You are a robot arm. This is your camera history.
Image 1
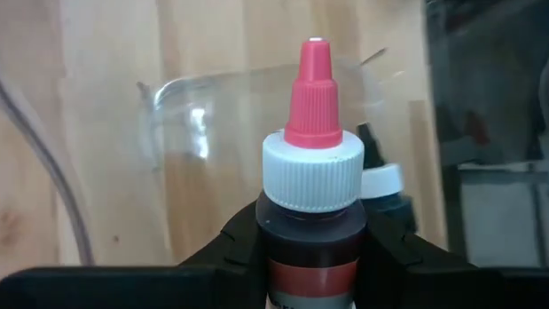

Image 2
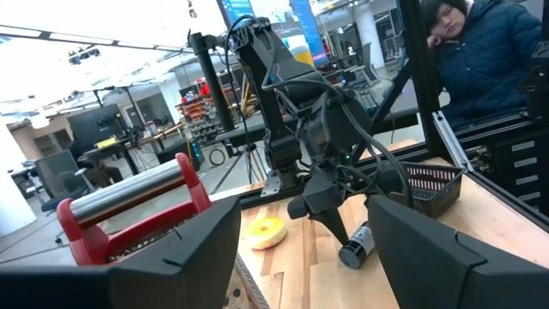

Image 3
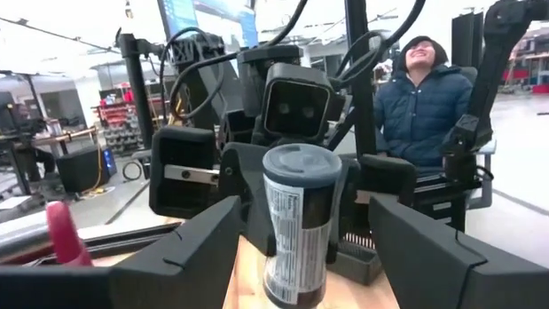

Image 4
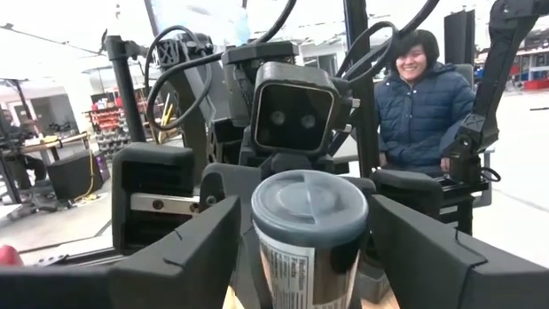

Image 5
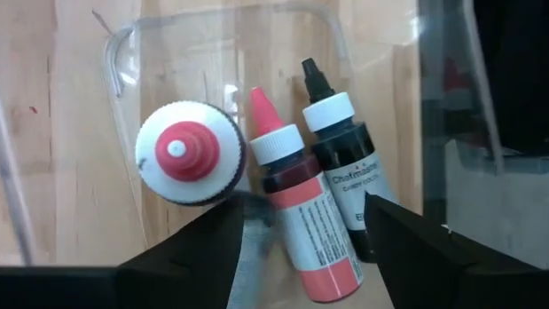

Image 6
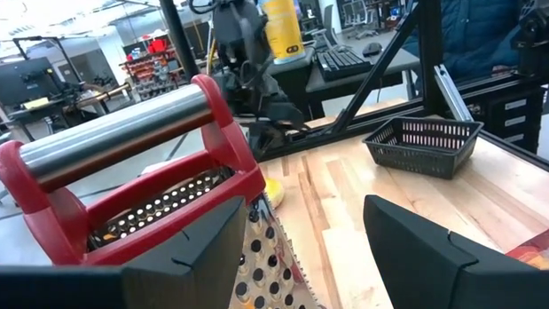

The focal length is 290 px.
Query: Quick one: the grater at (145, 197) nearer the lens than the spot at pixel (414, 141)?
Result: Yes.
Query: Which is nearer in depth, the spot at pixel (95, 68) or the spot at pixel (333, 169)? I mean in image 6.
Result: That's the spot at pixel (333, 169).
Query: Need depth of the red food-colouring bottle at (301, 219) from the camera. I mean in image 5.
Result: 13.8 centimetres or so.
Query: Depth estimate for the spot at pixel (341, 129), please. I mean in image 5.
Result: Roughly 14.6 centimetres from the viewpoint.
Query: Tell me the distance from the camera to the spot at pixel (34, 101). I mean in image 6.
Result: 345.9 centimetres, roughly.
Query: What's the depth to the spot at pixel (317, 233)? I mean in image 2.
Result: Around 53.6 centimetres.
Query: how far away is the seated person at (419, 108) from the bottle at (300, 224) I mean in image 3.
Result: approx 139.1 centimetres
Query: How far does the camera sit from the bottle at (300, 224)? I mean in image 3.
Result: Looks like 11.2 centimetres.
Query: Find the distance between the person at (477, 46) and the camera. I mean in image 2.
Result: The person at (477, 46) sits about 119.1 centimetres away.
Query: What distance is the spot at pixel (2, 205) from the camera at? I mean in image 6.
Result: 345.8 centimetres.
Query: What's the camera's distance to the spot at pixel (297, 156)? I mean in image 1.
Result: I'd say 7.0 centimetres.
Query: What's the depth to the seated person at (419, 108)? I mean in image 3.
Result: 131.1 centimetres, roughly.
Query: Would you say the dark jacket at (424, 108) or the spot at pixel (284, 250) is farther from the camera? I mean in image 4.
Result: The dark jacket at (424, 108).
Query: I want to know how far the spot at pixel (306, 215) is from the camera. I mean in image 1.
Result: Estimated at 7.5 centimetres.
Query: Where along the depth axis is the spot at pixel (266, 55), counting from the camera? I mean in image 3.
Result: Looks like 25.3 centimetres.
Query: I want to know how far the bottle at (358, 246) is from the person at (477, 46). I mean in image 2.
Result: It's about 122.1 centimetres.
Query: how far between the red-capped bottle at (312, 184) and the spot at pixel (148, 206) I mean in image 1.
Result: Just about 9.1 centimetres.
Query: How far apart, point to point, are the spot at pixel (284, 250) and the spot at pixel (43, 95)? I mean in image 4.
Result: They're about 524.4 centimetres apart.
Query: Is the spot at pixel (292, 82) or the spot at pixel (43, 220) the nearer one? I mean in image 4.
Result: The spot at pixel (292, 82) is closer to the camera.
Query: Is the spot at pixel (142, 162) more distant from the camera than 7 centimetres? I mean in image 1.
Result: Yes.
